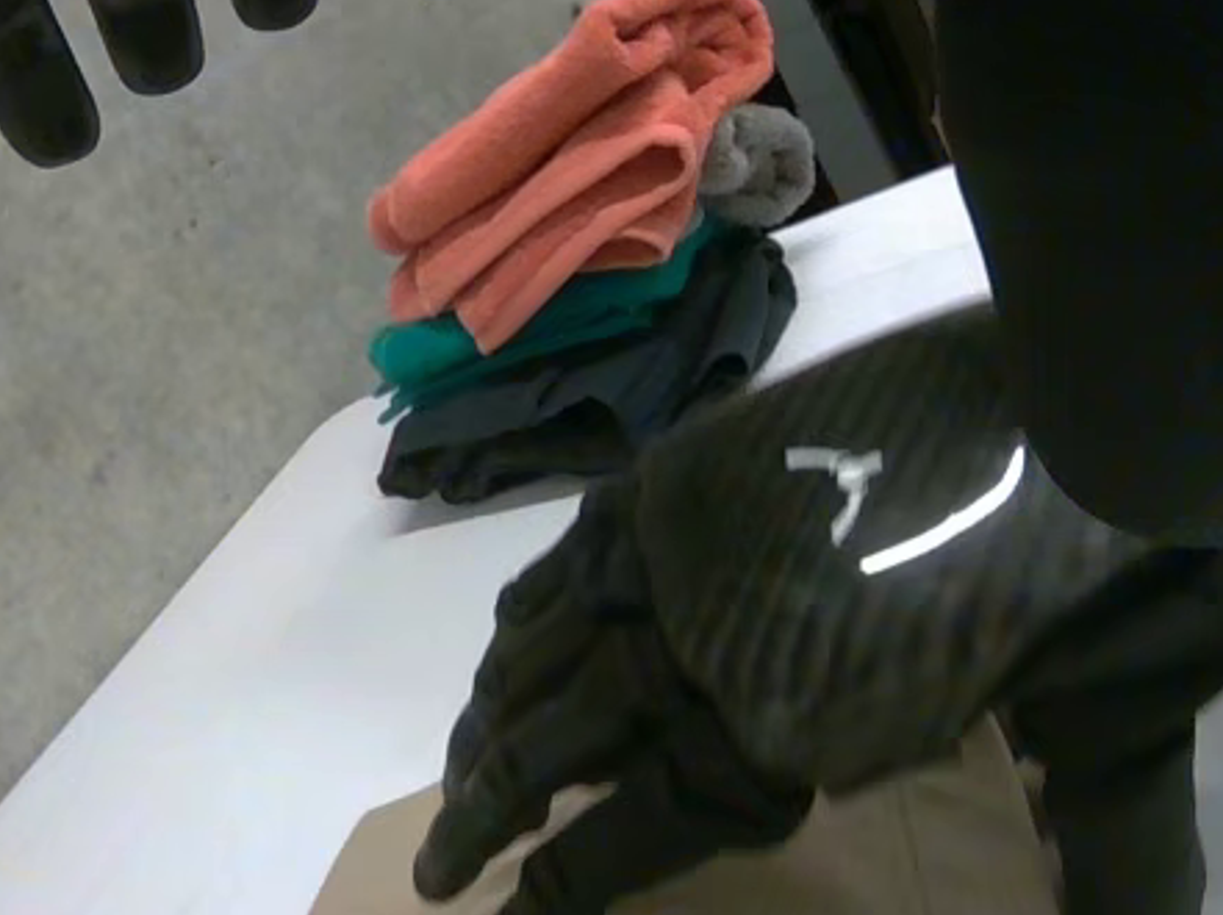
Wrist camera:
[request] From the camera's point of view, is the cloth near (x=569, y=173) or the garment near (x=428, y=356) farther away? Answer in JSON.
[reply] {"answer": "garment"}
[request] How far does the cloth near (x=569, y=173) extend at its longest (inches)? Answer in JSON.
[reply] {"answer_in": 10.3}
